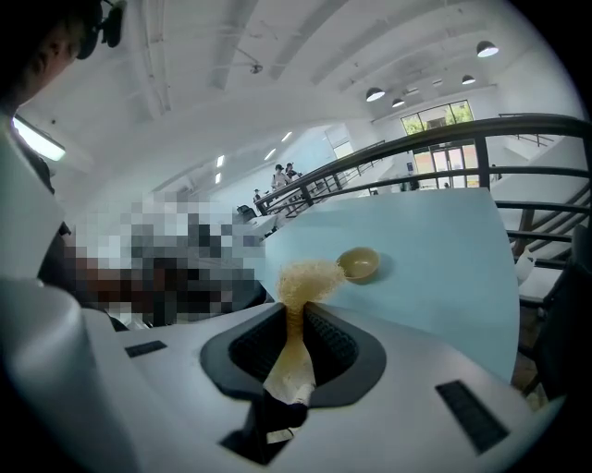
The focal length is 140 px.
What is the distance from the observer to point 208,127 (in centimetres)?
208.9

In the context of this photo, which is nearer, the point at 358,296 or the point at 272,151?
the point at 358,296

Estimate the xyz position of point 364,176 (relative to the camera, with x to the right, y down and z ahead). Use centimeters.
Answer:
(268.0, -220.4, 466.2)

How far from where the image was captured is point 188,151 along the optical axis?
2.01 meters

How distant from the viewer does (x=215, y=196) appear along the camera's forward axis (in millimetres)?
5156

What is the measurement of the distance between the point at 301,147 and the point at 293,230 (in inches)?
225.55

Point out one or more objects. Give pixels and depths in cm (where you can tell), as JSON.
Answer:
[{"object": "bowl", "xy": [359, 264], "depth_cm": 37.2}, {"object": "sponge", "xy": [308, 277], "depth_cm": 10.0}, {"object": "table", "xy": [434, 248]}]

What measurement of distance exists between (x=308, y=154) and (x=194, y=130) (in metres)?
4.54

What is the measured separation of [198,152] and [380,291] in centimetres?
323.9

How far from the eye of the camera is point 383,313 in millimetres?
238

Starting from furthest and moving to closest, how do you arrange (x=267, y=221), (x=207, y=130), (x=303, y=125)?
(x=303, y=125) → (x=207, y=130) → (x=267, y=221)

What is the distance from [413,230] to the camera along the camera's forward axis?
385mm

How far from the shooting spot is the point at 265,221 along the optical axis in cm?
185.1

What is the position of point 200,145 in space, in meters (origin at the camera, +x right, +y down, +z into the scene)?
(-1.797, -1.743, 2.113)

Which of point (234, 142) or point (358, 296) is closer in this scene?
point (358, 296)

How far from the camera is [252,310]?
0.09 metres

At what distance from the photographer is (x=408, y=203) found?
52.0cm

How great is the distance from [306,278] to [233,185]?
20.044 ft
